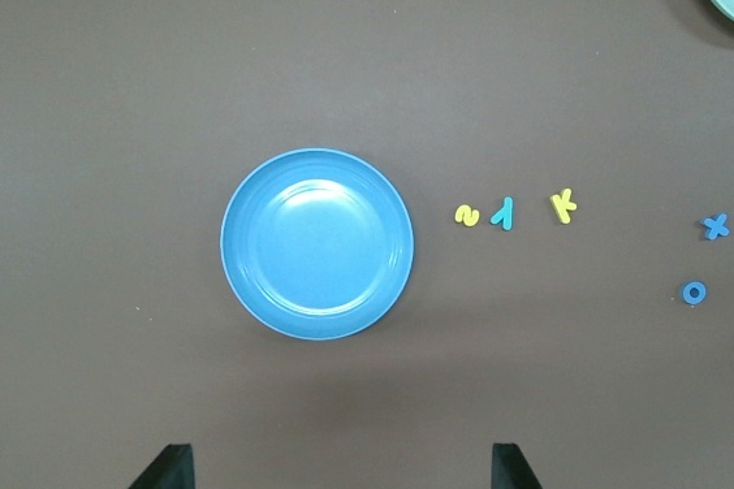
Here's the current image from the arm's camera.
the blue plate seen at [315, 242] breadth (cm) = 20
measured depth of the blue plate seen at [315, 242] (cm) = 53
